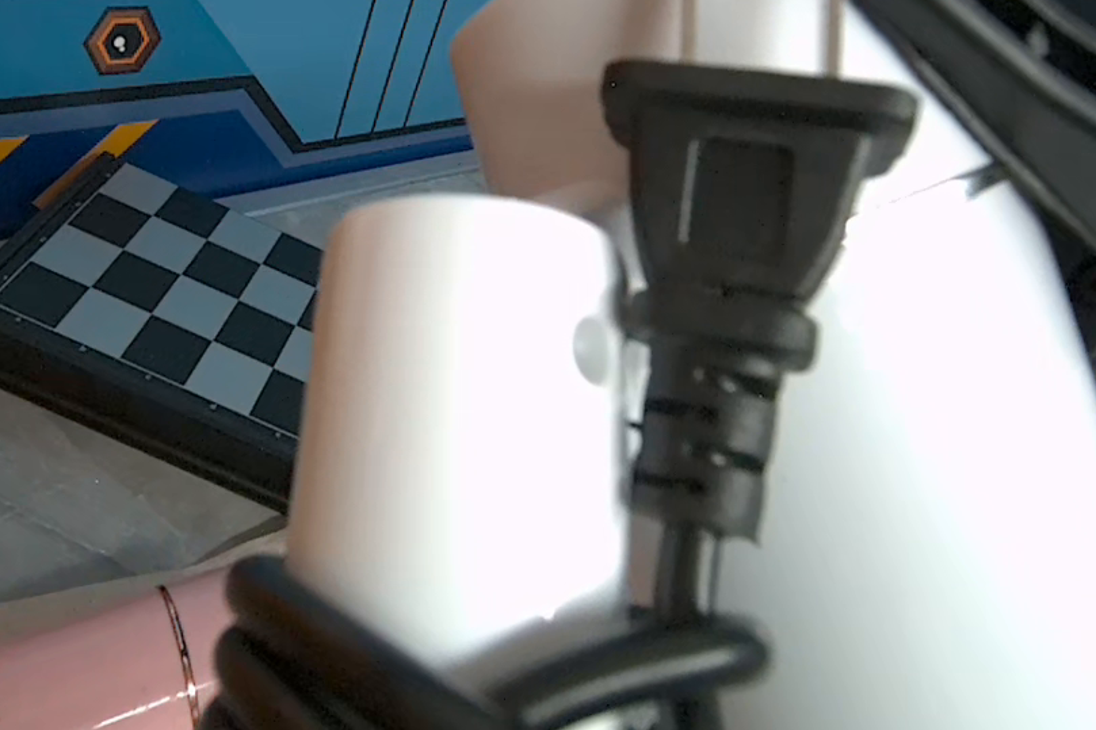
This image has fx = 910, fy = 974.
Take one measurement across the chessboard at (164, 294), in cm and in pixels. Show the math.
Real size ≈ 15.4 cm
Edges: (103, 431), (207, 198)
Apparent size = √((207 − 103)² + (431 − 198)²) = 255 px
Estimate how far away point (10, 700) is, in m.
0.308
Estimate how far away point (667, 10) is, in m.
0.101
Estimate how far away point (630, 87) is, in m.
0.085
